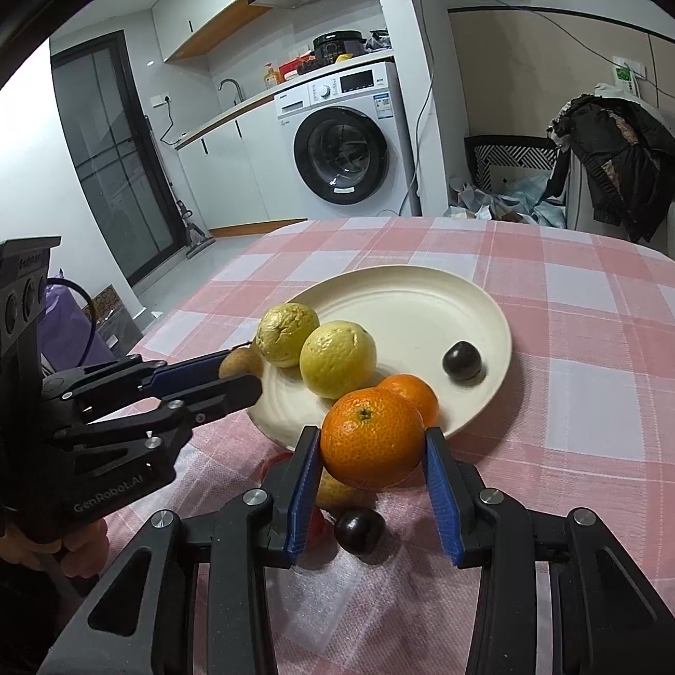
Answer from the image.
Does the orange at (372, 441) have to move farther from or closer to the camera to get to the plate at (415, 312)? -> farther
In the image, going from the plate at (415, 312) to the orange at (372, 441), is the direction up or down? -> down
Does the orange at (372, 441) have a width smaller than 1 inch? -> no
